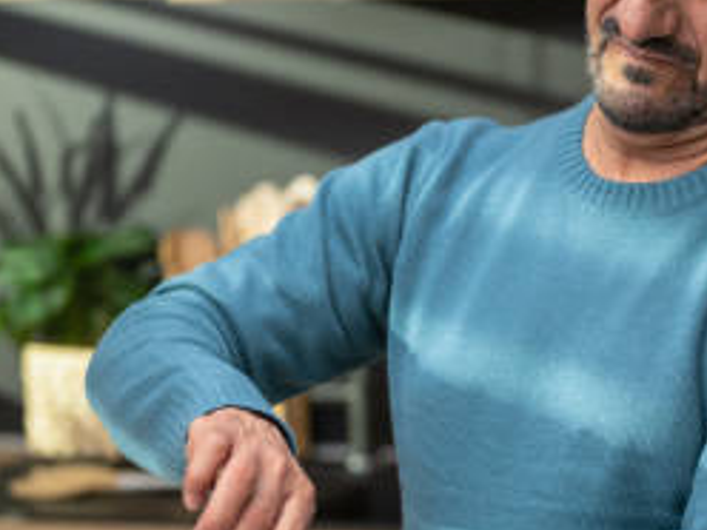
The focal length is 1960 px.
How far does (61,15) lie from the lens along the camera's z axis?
3.32 meters

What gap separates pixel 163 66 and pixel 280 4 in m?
0.23

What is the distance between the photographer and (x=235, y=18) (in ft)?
10.5

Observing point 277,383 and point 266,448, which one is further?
point 277,383

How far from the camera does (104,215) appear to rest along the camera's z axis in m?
3.30

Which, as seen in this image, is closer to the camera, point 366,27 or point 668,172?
point 668,172

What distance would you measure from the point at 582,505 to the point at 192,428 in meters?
0.31

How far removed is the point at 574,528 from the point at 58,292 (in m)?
1.71

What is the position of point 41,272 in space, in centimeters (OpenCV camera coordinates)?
(-48, 1, 307)

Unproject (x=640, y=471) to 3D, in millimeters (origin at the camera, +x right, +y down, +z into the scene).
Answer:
(215, 155, 1460)

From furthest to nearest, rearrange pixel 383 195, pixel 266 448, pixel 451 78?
pixel 451 78, pixel 383 195, pixel 266 448

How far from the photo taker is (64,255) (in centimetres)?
310

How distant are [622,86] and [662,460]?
0.28 metres

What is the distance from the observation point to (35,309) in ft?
10.0

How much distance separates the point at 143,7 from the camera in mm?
3252

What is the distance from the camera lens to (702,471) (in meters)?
1.36

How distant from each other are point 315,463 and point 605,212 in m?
1.58

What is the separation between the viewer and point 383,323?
173 cm

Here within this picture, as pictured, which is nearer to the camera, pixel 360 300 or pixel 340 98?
pixel 360 300

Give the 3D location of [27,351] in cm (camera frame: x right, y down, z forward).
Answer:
(-51, 14, 311)

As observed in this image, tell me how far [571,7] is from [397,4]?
286 millimetres

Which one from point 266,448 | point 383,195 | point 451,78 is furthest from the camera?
point 451,78

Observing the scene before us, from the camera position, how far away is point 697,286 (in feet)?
4.80
